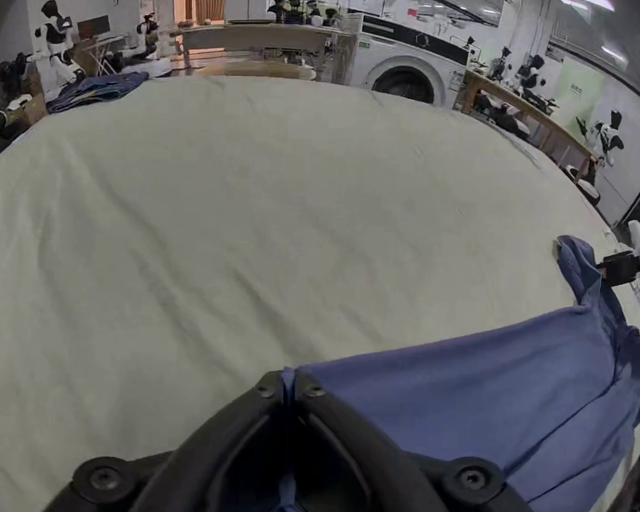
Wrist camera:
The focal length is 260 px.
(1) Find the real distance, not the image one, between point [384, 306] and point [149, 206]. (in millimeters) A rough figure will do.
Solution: 244
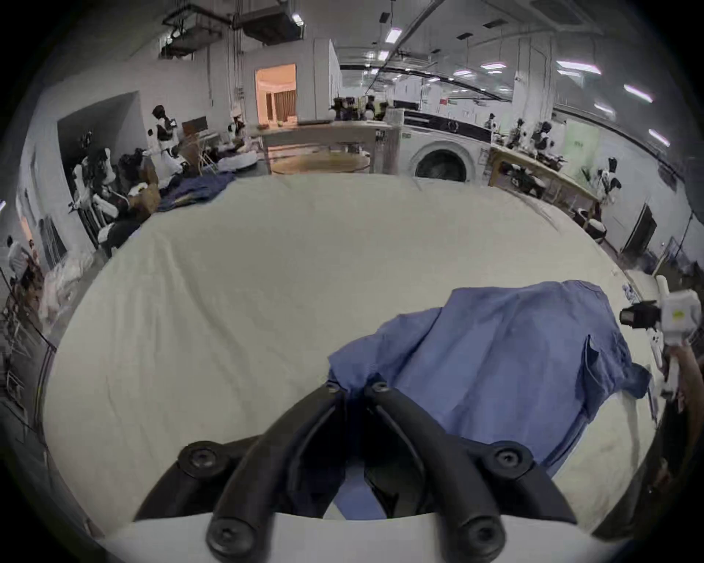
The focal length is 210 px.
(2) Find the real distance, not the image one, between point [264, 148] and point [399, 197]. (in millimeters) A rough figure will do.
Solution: 1170
